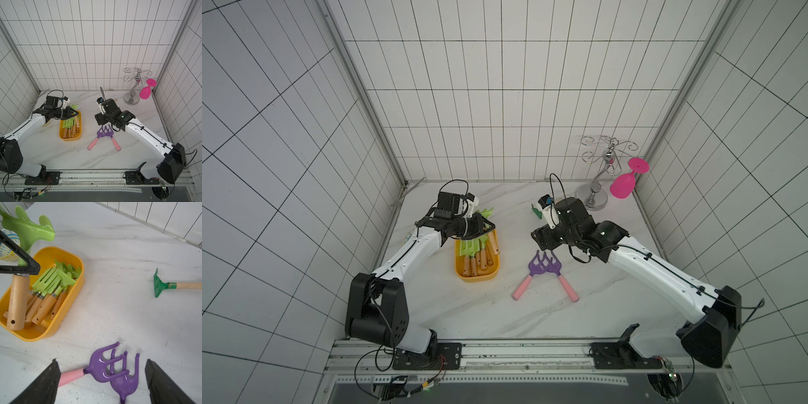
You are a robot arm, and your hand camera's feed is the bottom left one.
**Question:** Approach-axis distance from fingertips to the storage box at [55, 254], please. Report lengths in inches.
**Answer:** 12.5 inches

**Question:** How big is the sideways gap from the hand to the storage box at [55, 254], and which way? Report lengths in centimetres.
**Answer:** 15.6 centimetres left

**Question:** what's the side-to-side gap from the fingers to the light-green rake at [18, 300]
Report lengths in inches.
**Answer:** 5.9 inches left

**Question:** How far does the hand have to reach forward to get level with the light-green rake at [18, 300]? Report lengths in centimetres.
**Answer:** 11.5 centimetres

